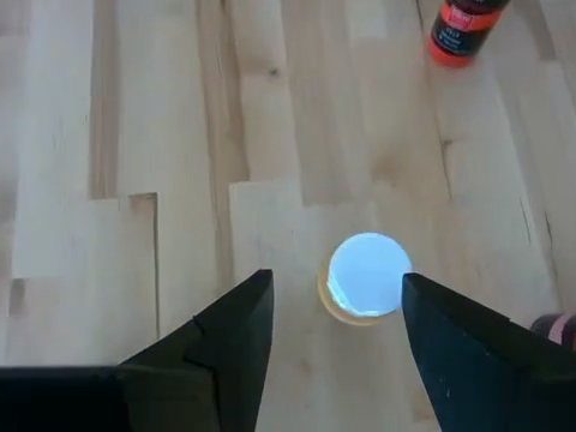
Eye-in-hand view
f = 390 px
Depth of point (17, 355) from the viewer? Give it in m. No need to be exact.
0.22 m
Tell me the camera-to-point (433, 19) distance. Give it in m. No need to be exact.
0.26 m
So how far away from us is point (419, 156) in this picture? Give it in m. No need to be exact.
0.24 m
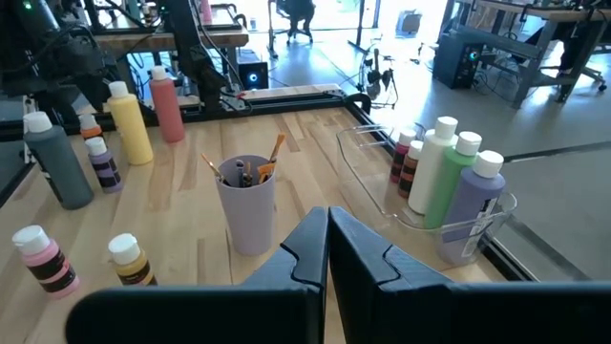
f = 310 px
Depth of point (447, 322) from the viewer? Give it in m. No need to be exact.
0.04 m
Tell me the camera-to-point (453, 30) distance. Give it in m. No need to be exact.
3.24 m
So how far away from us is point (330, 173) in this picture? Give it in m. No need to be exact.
0.61 m
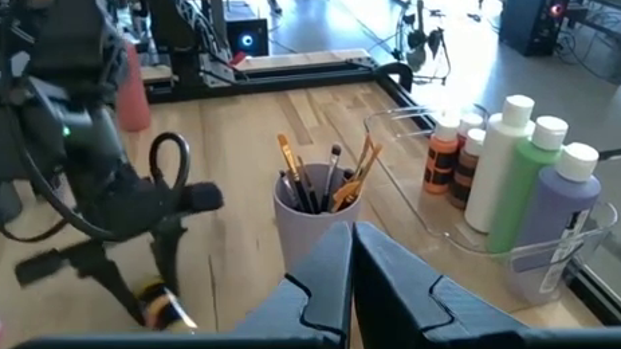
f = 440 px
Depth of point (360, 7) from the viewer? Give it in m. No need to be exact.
4.12 m
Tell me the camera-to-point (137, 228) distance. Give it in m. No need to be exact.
0.36 m
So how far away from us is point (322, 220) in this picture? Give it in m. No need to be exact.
0.35 m
